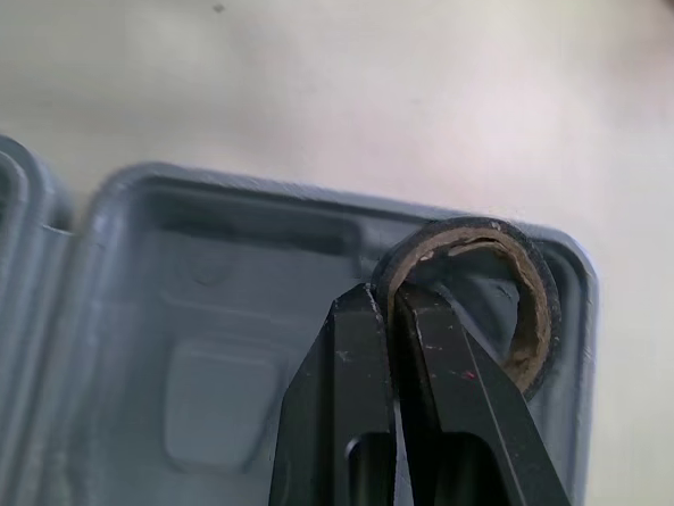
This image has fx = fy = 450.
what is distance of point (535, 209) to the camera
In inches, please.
4.9 in.

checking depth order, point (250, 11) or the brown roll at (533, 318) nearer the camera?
The brown roll at (533, 318).

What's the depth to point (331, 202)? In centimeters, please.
10.5 cm.

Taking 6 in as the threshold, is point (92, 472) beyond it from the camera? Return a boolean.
False

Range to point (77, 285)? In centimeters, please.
10.0 cm.

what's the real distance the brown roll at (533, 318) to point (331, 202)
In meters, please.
0.053 m.

